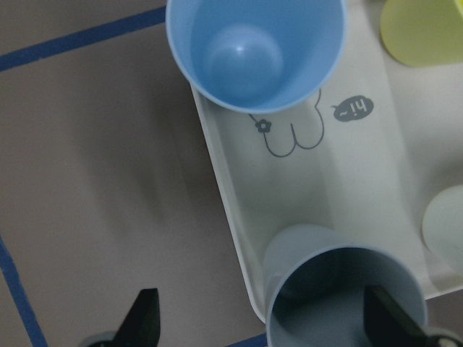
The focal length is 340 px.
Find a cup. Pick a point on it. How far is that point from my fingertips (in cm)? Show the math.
Where the fingertips would meet: at (259, 295), depth ≈ 16.0 cm
Cup: at (256, 56), depth ≈ 21.8 cm
Forward = object depth - fingertip depth = 21.8 - 16.0 = 5.8 cm
Right of the fingertips ≈ 0.2 cm
Down from the fingertips ≈ -13.5 cm
Total distance = √(forward² + right² + down²) = √(5.8² + 0.2² + (-13.5)²) = 14.7 cm
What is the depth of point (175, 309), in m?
0.23
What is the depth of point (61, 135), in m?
0.22
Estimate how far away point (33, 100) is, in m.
0.22
